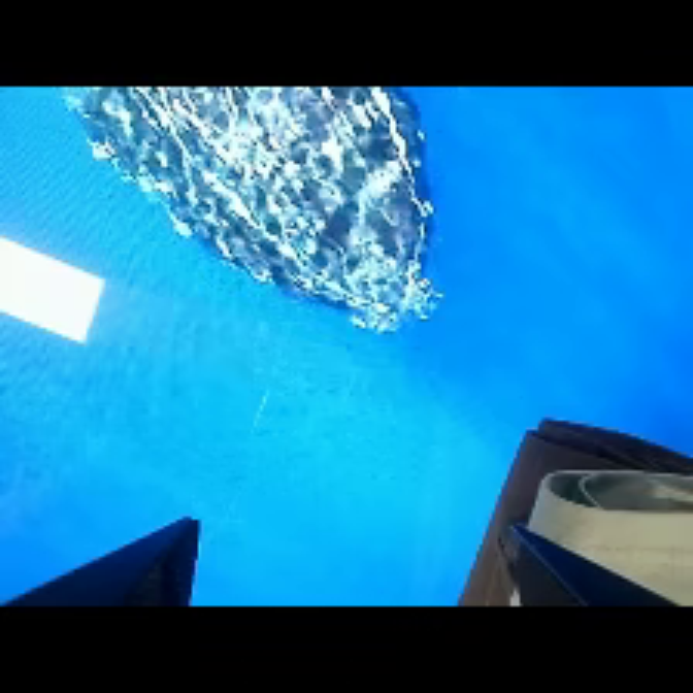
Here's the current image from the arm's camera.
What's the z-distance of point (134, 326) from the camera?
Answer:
Around 33.5cm
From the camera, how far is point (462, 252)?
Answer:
Around 33.6cm
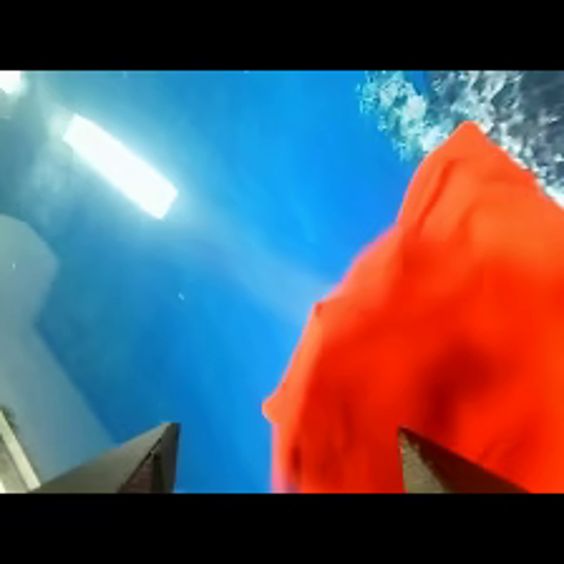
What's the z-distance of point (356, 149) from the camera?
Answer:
Around 32.5cm
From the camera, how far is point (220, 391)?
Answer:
Around 36.3cm
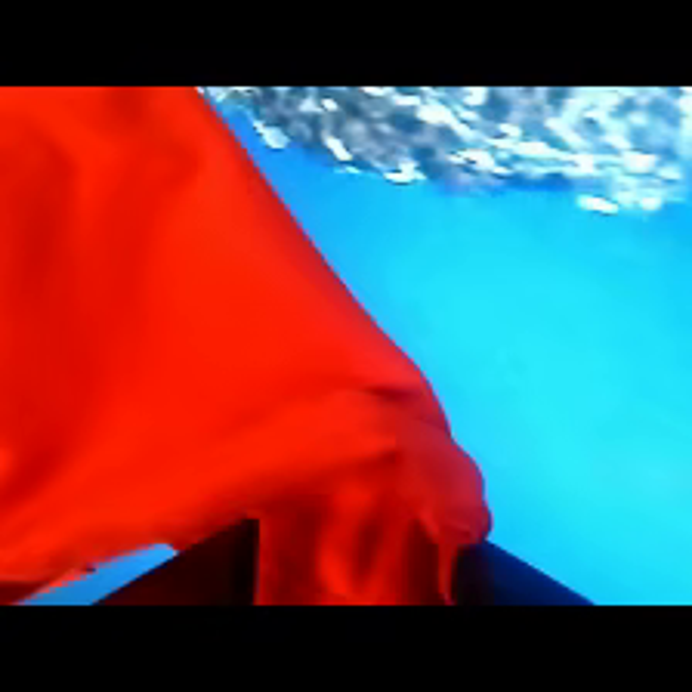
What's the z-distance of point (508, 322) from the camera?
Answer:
Around 15.8cm
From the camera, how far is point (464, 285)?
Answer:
Around 15.9cm
